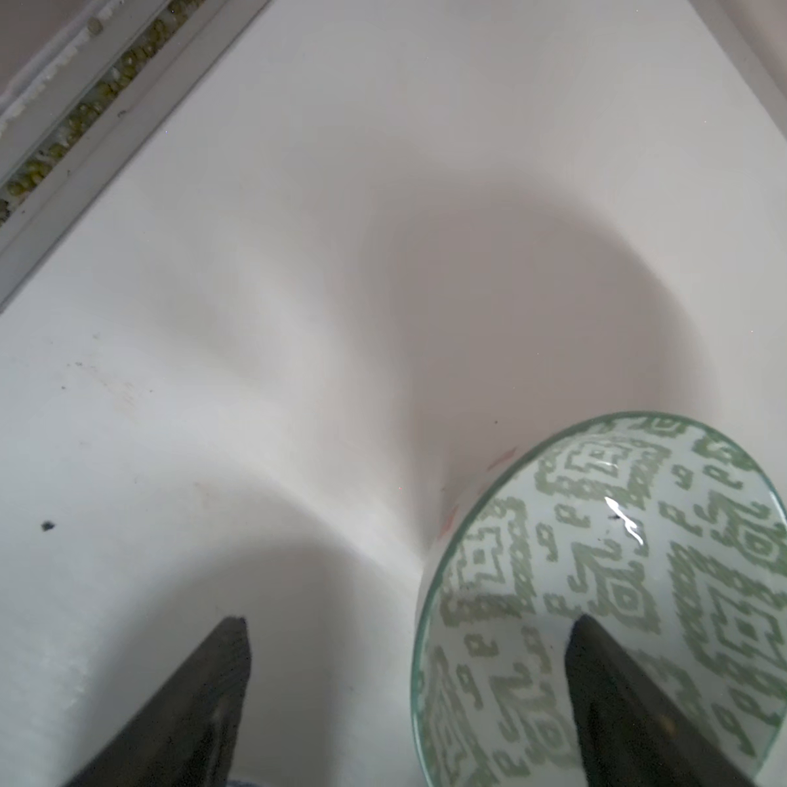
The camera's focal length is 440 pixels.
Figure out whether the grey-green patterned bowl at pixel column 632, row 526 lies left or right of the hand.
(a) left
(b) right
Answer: b
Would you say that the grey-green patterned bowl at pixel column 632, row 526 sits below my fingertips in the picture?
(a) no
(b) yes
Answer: a
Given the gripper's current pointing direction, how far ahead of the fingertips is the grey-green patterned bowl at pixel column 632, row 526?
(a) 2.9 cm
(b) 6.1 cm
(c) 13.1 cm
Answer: b
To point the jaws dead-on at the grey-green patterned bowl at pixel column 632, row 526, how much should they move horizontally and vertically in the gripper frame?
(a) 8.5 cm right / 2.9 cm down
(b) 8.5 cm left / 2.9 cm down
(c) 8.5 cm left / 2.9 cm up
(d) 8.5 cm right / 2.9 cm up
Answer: a
